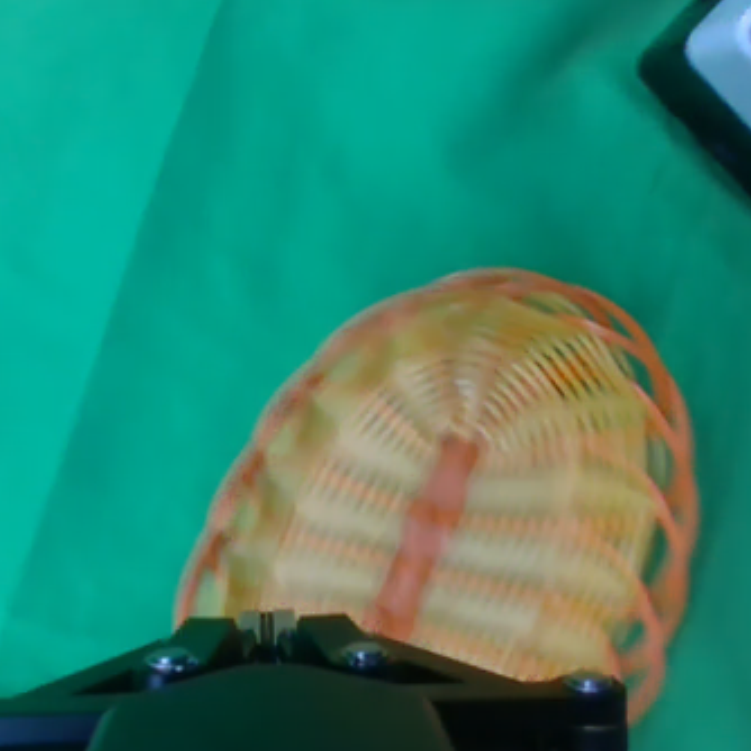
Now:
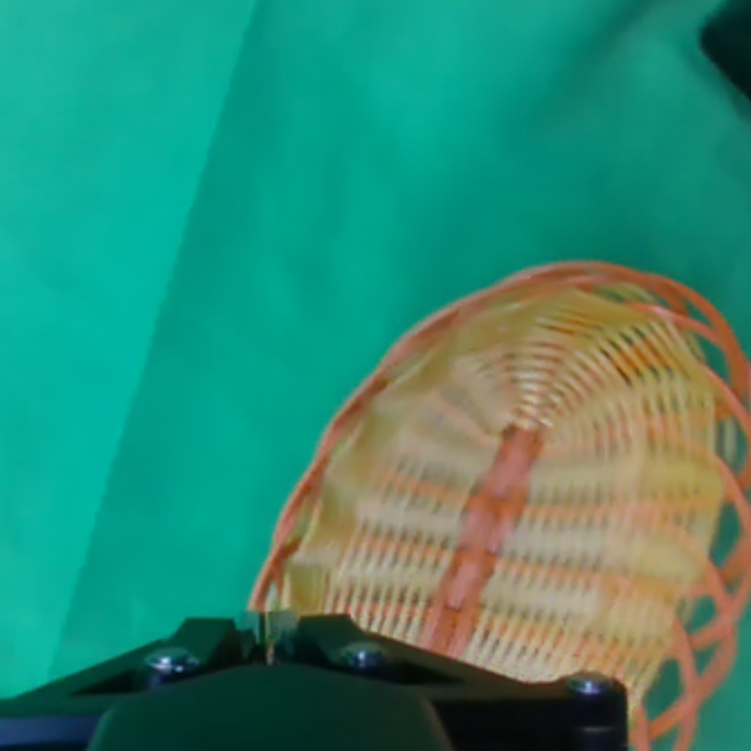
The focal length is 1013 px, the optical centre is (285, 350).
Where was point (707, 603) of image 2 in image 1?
[637, 625]
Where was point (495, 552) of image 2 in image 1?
[433, 559]
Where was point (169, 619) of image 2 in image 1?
[116, 602]
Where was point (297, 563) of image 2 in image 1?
[236, 554]
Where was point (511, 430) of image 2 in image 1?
[449, 439]
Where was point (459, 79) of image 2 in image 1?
[408, 102]
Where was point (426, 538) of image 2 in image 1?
[364, 540]
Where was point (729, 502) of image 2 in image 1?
[659, 523]
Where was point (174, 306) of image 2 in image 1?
[130, 303]
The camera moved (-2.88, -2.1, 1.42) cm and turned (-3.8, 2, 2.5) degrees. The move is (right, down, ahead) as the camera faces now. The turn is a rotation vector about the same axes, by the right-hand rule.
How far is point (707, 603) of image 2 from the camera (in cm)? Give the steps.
Same point in image 1: (637, 625)
Lens distortion: small
Corrected for the turn = (637, 625) rotated by (3.8, -2, -2.5) degrees = (603, 537)
Parallax in x = 603 - 707 = -104 px
Pixels from centre = 603 - 285 = 318 px
Depth = (focal length × move right - pixels from centre × move ahead) / parallax = (1013 × (-2.88) - 318 × 1.42) / (-104) = (-2917.44 - 451.56) / (-104) = -3369 / (-104) = 32.4 cm
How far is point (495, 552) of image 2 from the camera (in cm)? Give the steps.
Same point in image 1: (433, 559)
Lens distortion: small
Corrected for the turn = (433, 559) rotated by (3.8, -2, -2.5) degrees = (403, 483)
Parallax in x = 403 - 495 = -92 px
Pixels from centre = 403 - 285 = 118 px
Depth = (focal length × move right - pixels from centre × move ahead) / parallax = (1013 × (-2.88) - 118 × 1.42) / (-92) = (-2917.44 - 167.56) / (-92) = -3085 / (-92) = 33.5 cm
